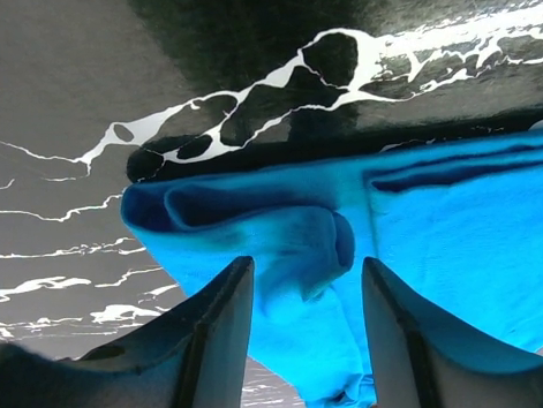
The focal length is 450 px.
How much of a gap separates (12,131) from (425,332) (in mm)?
118

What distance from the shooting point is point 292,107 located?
12.2 cm

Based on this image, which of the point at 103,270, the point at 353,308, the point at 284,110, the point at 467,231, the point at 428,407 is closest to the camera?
the point at 428,407

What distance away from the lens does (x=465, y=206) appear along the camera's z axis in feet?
0.51

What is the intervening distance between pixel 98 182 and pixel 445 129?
0.361ft

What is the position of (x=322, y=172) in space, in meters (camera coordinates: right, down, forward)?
(0.016, -0.010, 0.140)

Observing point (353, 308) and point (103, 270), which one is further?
point (353, 308)

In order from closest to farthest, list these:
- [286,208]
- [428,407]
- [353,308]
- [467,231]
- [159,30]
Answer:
1. [428,407]
2. [159,30]
3. [286,208]
4. [467,231]
5. [353,308]

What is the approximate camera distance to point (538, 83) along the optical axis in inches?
4.51

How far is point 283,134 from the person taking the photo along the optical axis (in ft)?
0.43

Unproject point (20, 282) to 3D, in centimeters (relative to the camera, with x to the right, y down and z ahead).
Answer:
(-11.8, 3.7, 22.1)

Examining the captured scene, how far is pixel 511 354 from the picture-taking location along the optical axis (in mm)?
70

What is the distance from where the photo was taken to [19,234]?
0.590ft

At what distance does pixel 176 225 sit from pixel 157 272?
76 millimetres

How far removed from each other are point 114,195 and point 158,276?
72 millimetres

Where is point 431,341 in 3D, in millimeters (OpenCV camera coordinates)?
(29, 25, 78)

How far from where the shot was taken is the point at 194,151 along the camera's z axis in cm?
13.7

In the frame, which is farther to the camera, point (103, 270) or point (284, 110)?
point (103, 270)

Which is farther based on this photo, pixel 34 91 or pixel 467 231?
pixel 467 231

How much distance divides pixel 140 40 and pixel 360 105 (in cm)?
5.7

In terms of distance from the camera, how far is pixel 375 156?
0.438 ft

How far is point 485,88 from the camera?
116mm

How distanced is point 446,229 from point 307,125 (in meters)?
0.08
